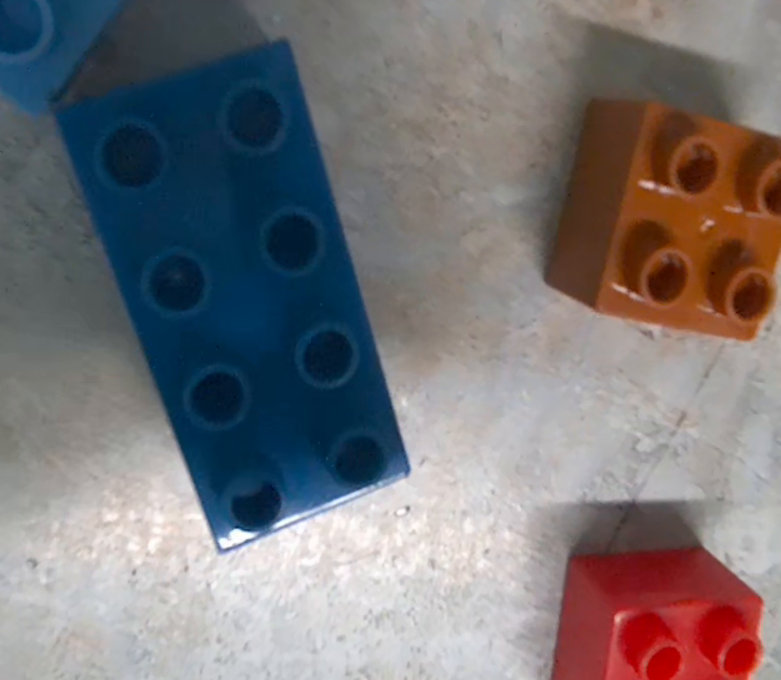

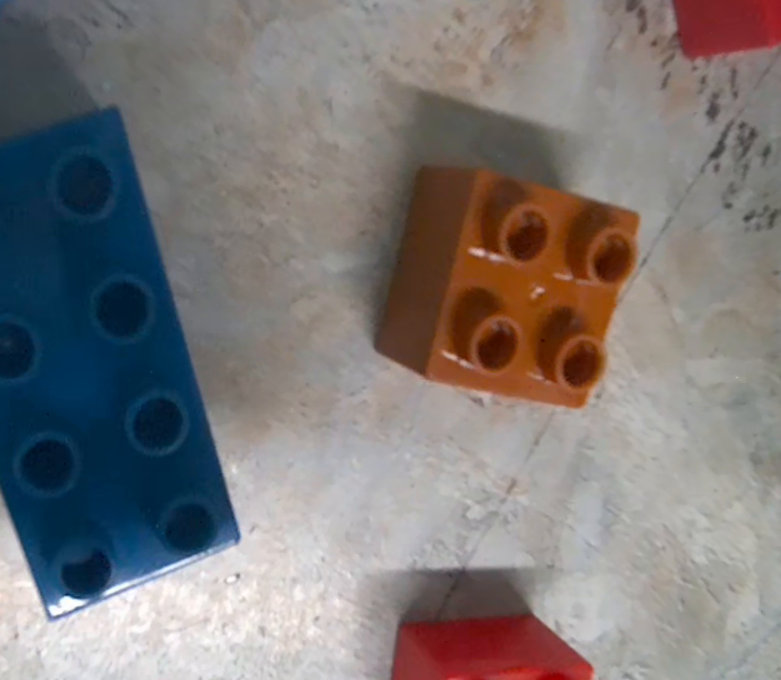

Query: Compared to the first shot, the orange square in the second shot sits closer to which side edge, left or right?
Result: left
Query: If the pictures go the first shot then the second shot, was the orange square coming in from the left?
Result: no
